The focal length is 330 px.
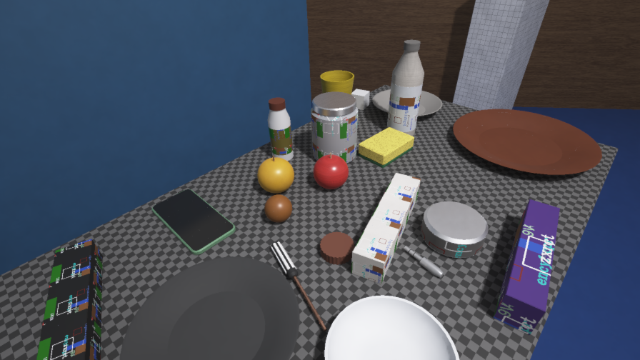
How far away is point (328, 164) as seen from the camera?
0.54 meters

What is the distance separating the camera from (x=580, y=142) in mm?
643

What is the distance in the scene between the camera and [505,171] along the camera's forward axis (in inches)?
23.65

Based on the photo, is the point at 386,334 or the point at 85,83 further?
the point at 85,83

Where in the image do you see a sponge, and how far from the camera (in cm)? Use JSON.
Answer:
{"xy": [386, 146], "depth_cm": 62.6}

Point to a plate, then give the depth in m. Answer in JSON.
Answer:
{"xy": [527, 141], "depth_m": 0.673}

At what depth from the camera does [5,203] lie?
0.68 metres

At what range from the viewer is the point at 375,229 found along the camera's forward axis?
43.3 cm

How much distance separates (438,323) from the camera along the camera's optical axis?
337 mm

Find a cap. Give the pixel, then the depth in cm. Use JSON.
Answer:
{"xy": [336, 248], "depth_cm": 44.5}

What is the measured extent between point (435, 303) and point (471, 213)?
0.14 meters

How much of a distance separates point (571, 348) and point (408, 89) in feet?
4.10

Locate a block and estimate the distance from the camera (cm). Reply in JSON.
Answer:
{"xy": [361, 98], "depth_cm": 81.3}

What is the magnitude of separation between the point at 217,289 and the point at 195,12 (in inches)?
27.68

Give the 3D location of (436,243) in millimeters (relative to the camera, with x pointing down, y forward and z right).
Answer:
(86, 443, 157)

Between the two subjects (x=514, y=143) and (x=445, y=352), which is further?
(x=514, y=143)

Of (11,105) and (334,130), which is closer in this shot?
(334,130)

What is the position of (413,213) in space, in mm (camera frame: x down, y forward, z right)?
(53, 518, 149)

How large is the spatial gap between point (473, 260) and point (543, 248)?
8.2 cm

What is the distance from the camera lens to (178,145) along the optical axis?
91.4 centimetres

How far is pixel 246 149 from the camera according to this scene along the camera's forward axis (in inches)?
43.40
